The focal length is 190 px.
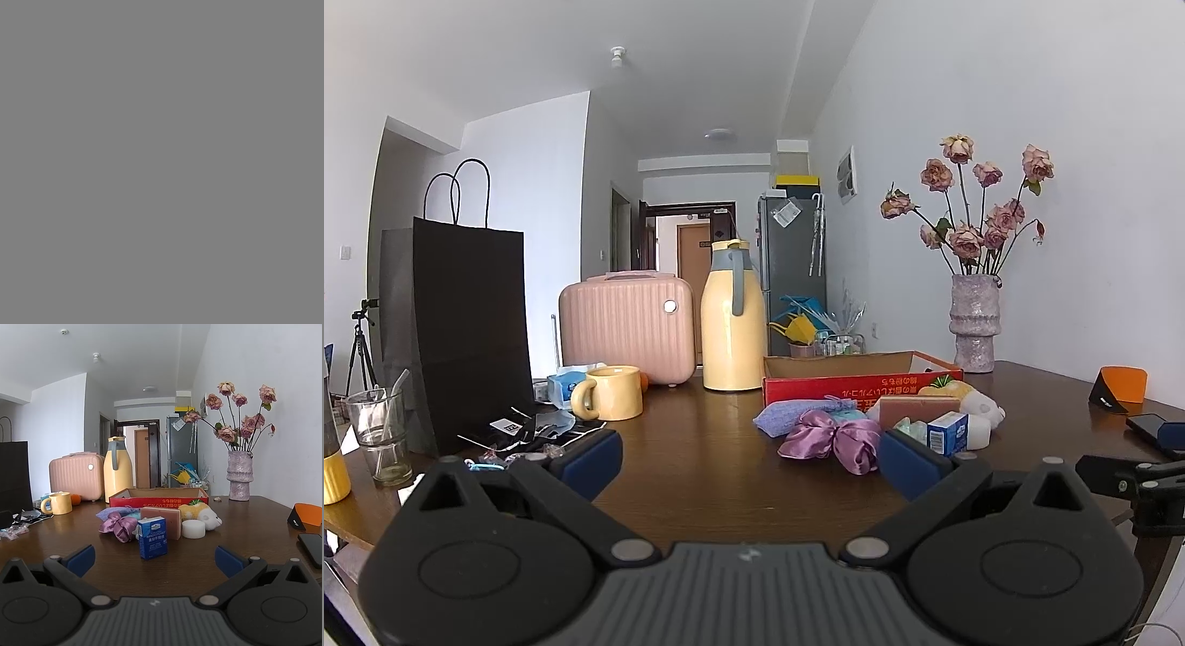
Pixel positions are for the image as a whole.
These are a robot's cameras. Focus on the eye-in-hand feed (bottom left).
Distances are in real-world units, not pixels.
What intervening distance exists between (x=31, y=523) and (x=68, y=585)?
2.111ft

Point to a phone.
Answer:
(318, 551)

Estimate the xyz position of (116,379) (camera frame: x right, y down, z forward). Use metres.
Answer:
(-0.895, -2.207, 3.301)

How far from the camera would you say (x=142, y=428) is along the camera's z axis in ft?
17.586

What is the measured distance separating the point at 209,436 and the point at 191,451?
101.6cm

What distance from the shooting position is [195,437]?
335.9cm

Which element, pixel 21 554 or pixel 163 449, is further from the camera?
pixel 163 449

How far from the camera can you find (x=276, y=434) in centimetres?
79.3

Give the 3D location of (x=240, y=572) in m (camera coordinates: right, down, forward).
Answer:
(0.039, 0.041, 0.076)

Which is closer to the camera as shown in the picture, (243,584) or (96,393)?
(243,584)

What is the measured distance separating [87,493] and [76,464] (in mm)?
156

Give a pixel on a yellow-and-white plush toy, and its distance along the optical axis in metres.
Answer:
[201, 514], 0.494 metres

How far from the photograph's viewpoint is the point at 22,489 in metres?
0.630

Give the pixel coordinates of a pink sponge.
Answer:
(173,523)

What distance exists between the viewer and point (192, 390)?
3.522 meters

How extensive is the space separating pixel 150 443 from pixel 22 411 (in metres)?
3.489

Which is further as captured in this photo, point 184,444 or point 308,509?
point 184,444

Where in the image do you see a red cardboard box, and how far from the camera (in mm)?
(157, 501), 591 mm

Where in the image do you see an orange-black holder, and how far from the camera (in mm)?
(306, 517), 462 mm

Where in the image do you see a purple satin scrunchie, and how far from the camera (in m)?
[119, 524], 0.424 m

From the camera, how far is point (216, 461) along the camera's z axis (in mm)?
2090

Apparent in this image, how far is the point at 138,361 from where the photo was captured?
2.634 m

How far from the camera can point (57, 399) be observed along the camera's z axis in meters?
2.856
